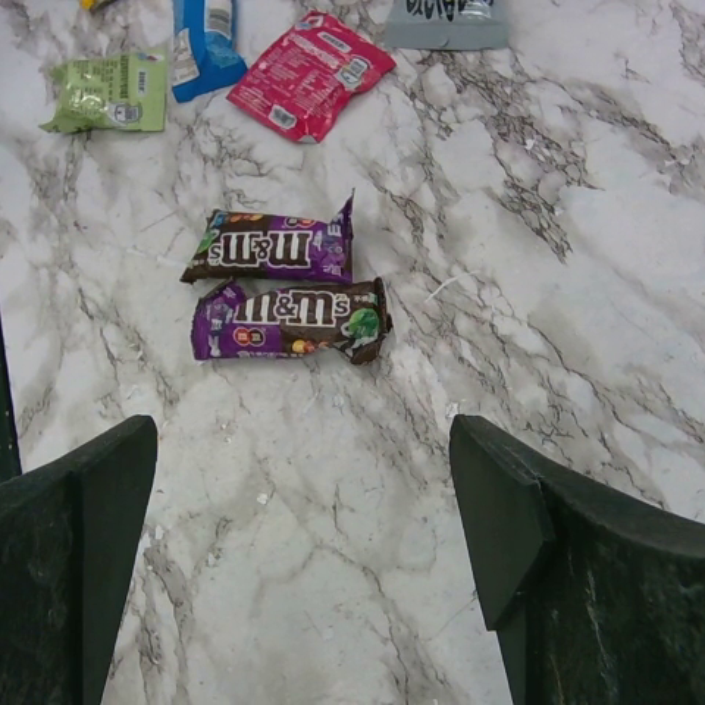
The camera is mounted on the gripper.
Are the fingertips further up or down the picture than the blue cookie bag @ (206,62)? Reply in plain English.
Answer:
In the picture, the fingertips appear further down.
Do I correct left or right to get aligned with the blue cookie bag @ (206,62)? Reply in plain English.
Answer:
I'd say left.
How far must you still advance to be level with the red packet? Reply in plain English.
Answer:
Approx. 36.4 centimeters.
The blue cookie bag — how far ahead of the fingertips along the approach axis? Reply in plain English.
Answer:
38.0 centimeters forward.
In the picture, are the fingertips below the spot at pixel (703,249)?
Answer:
Yes.
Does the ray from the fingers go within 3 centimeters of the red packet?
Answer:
no
